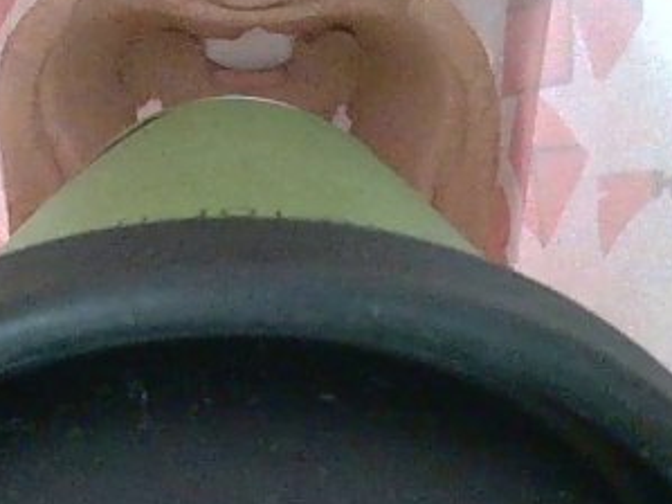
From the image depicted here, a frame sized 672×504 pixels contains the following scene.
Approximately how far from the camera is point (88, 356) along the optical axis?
5.9 cm

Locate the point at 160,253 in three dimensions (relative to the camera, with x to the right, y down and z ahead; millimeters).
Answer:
(-11, 0, 54)

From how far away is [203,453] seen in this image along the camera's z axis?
5.2cm

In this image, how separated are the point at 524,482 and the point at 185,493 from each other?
0.90 inches

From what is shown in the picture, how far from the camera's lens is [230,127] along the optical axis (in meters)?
0.125

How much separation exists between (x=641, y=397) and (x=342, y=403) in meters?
0.019

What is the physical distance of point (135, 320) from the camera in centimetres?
5.3

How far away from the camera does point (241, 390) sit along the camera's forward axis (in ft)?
0.185

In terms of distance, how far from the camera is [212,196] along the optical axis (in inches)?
3.59

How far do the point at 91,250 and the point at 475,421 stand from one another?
2.8 centimetres

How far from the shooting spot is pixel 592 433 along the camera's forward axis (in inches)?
2.49

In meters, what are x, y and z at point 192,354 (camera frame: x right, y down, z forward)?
(-0.010, 0.007, 0.058)

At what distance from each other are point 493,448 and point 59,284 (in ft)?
0.099

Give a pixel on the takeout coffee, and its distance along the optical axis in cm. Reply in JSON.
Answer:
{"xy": [234, 480], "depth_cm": 5.1}

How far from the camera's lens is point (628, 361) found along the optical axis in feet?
0.195
